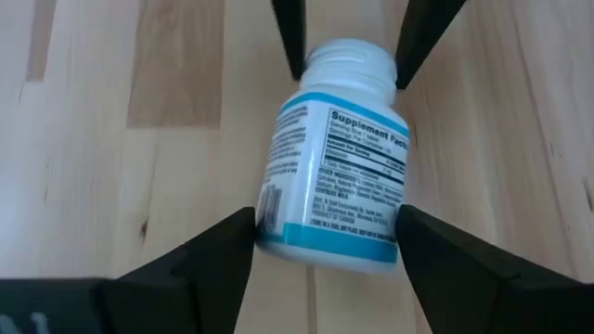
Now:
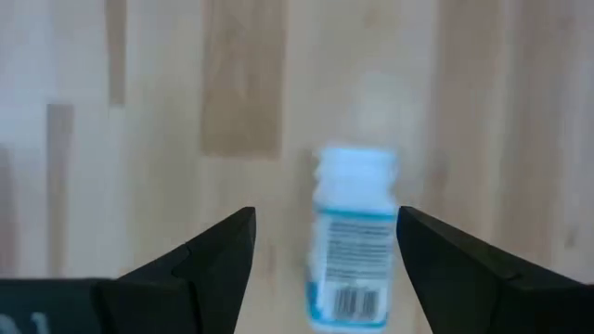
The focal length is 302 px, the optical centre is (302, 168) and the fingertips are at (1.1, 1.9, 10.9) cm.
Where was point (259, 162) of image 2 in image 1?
[195, 133]
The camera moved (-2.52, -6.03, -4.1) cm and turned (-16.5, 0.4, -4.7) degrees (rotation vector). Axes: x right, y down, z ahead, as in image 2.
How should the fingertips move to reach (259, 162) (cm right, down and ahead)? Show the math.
Match in image 1: (195, 133)
Lens distortion: small
Without the rotation = (195, 133) rotated by (16.5, -0.4, 4.7) degrees = (191, 29)
Disparity in y = 29 - 162 = -133 px
Pixels from centre = 29 - 168 = -139 px
Depth = (focal length * move down - pixels from centre * move ahead) / disparity = (302 * (-6.03) - (-139) * (-4.1)) / (-133) = (-1821.06 - 569.9) / (-133) = -2390.96 / (-133) = 18.0 cm
Right of the camera = (x - centre x) * depth / focal length = (259 - 302) * 18.0 / 302 = -2.6 cm
Down from the camera = (y - centre y) * depth / focal length = (162 - 168) * 18.0 / 302 = -0.4 cm
Offset = (right, down, depth) - fingertips = (-2.6, -0.4, 18.0) - (1.1, 1.9, 10.9) = (-3.7, -2.3, 7.1) cm
Would the fingertips close on that exact spot? no
